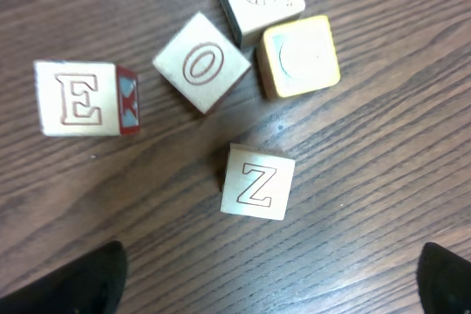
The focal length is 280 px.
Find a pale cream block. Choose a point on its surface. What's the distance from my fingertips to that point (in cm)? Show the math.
Where the fingertips would meet: at (265, 257), depth ~ 9.5 cm
Pale cream block: at (260, 171), depth ~ 12.8 cm
Ahead = object depth - fingertip depth = 12.8 - 9.5 = 3.3 cm
Right of the fingertips ~ -0.2 cm
Down from the fingertips ~ -2.7 cm
Straight-line distance = sqrt(ahead**2 + right**2 + down**2) = sqrt(3.3**2 + (-0.2)**2 + (-2.7)**2) = 4.3 cm
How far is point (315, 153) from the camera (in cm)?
16.2
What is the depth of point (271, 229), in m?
0.165
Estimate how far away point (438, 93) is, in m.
0.166
